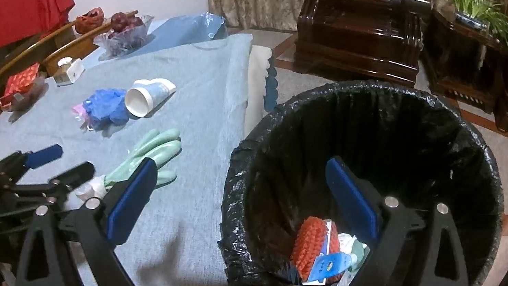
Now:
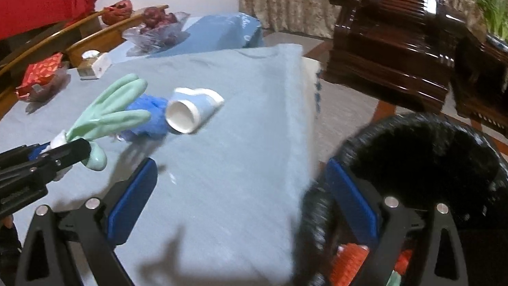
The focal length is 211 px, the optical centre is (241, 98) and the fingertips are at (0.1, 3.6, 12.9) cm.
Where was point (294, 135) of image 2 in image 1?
[230, 108]
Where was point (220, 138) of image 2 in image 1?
[171, 119]
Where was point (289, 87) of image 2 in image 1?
[231, 70]
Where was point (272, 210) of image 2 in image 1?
[205, 170]
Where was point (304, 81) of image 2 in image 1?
[250, 65]
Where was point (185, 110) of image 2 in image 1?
[140, 96]
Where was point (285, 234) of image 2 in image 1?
[214, 190]
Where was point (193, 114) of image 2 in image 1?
[146, 99]
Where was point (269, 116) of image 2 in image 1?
[214, 96]
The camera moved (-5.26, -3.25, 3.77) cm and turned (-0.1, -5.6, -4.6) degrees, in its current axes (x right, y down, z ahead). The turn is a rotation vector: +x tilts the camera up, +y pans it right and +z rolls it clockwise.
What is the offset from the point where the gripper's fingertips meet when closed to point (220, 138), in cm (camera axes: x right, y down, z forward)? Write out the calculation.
In image 1: (171, 119)
Lens distortion: too large to triangulate
Depth by eye ≈ 29.2 cm
Right of the camera ≈ -3.0 cm
Down from the camera ≈ 5.7 cm
Offset = (right, down, depth) − fingertips = (-3.0, 5.7, 29.2) − (0.1, 3.6, 12.9) = (-3.1, 2.1, 16.3) cm
Would closing now pinch that exact spot? no
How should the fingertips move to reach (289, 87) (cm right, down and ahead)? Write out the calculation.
In image 1: (231, 70)
Lens distortion: small
Corrected for the turn = (231, 70) rotated by (0.1, 5.6, 4.6) degrees = (254, 70)
Shift in x = 254 − 289 = -35 px
Pixels from centre = 254 − 241 = 13 px
Depth = (focal length × move right − pixels from centre × move ahead) / shift = (211 × (-5.26) − 13 × 3.77) / (-35) = (-1109.86 − 49.01) / (-35) = -1158.87 / (-35) = 33.1 cm
Right of the camera = (x − centre x) × depth / focal length = (289 − 241) × 33.1 / 211 = 7.5 cm
Down from the camera = (y − centre y) × depth / focal length = (87 − 98) × 33.1 / 211 = -1.7 cm
Offset = (right, down, depth) − fingertips = (7.5, -1.7, 33.1) − (0.1, 3.6, 12.9) = (7.4, -5.3, 20.2) cm
Would closing now pinch that exact spot? no
